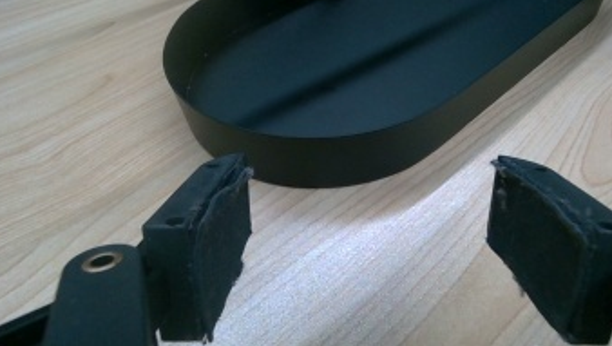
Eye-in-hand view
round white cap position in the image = not in this picture
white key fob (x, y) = can't see any white key fob
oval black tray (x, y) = (382, 51)
